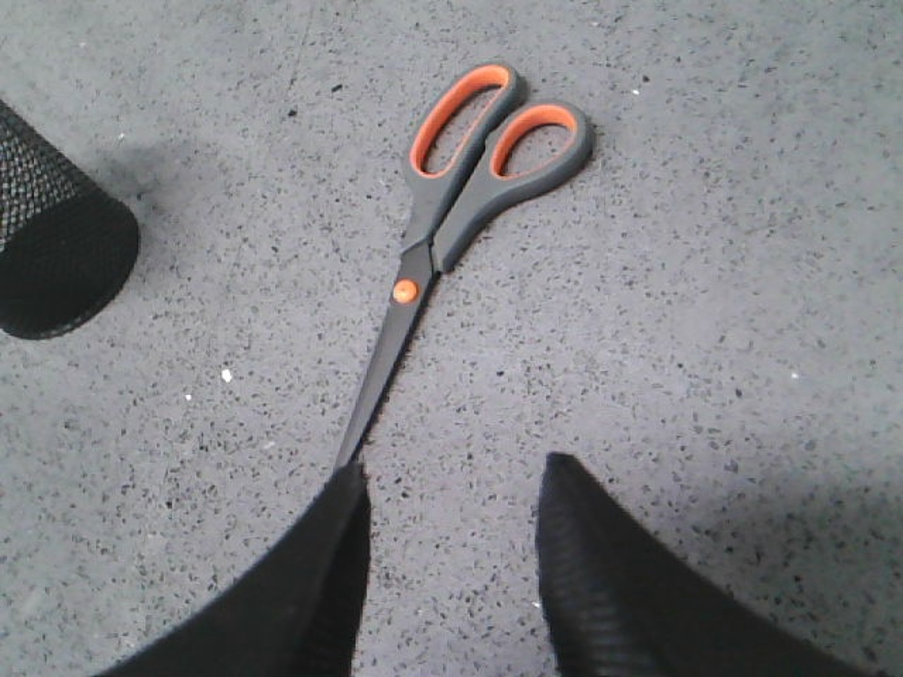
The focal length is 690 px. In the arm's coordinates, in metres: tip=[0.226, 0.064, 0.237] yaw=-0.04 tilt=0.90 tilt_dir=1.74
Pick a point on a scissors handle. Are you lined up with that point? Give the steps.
Scissors handle: pixel (490, 191)
Where the gripper would land, going straight down: (563, 606)
Offset right in the image: about -0.012 m
Offset up in the image: about 0.163 m
Image right, in the arm's axes = (cos(yaw), sin(yaw)) = (cos(-0.04), sin(-0.04)) = (0.999, -0.040)
Image up, in the arm's axes = (-sin(yaw), cos(yaw)) = (0.040, 0.999)
Move = offset right * image right + offset up * image up = -0.012 * (0.999, -0.040) + 0.163 * (0.040, 0.999) = (-0.005, 0.163) m
Target = tip + move = (0.226, 0.064) + (-0.005, 0.163) = (0.221, 0.227) m
Distance to move = sqrt((-0.005)^2 + 0.163^2) = 0.163 m
Lined up (within 0.02 m)? 0.163 >= 0.02, so no
